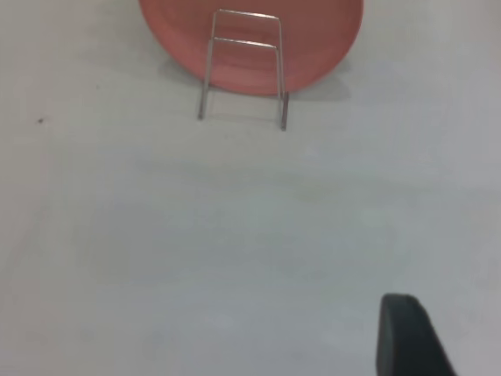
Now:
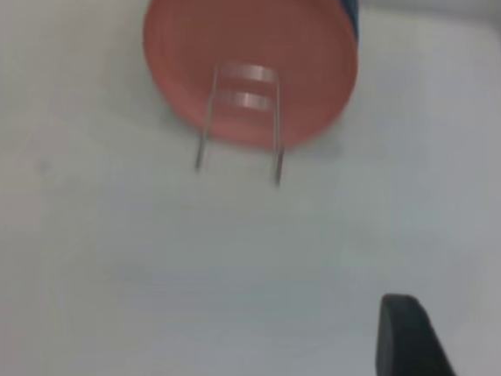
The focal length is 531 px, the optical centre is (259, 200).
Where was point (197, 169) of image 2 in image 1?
[199, 119]
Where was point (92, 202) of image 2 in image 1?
[95, 159]
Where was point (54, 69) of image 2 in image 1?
[48, 23]
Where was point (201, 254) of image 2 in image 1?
[209, 206]
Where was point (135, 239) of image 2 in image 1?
[141, 194]
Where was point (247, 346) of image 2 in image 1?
[259, 295]
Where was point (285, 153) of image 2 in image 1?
[291, 99]
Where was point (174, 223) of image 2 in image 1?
[180, 177]
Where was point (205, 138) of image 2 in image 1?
[207, 88]
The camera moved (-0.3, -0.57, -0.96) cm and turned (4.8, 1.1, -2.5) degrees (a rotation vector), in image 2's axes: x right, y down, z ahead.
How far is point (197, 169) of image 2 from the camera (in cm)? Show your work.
Match in image 1: (199, 119)
Lens distortion: small
Corrected for the turn = (199, 119) rotated by (-4.8, -1.1, 2.5) degrees = (192, 161)
Shift in y = 161 − 169 = -8 px, too small to triangulate
Depth ≈ 55.8 cm
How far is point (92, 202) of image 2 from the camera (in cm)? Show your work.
Match in image 1: (95, 159)
Lens distortion: small
Corrected for the turn = (95, 159) rotated by (-4.8, -1.1, 2.5) degrees = (85, 196)
Shift in x = 85 − 92 = -7 px, too small to triangulate
Depth ≈ 52.4 cm
